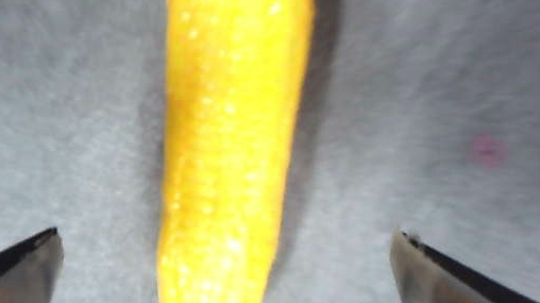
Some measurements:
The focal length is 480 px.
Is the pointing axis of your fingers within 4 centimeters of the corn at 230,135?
Yes.
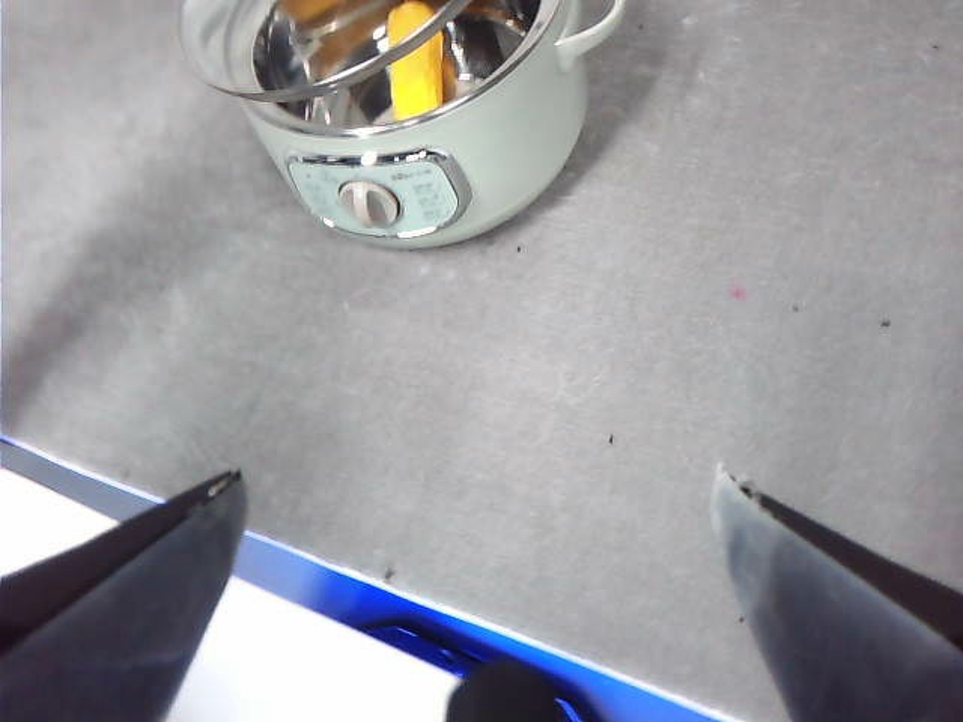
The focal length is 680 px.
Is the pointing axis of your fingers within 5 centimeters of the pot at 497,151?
Yes.
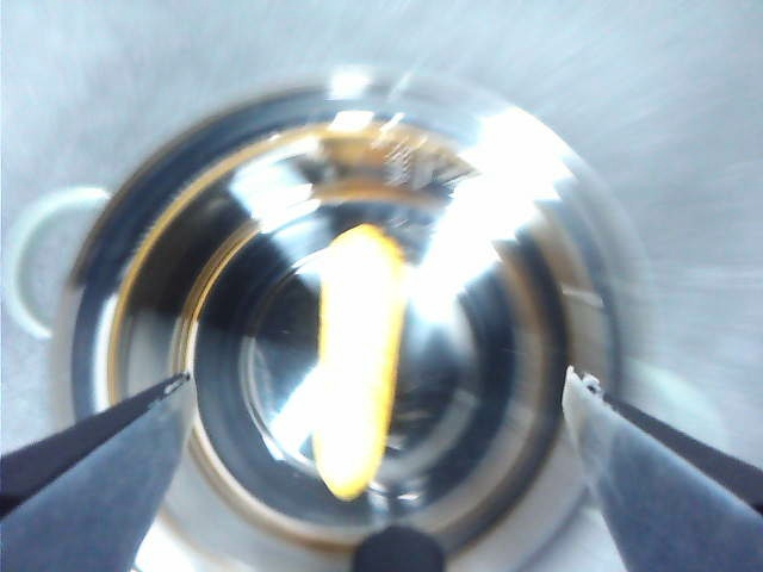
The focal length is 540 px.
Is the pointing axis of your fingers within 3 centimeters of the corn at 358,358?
No.
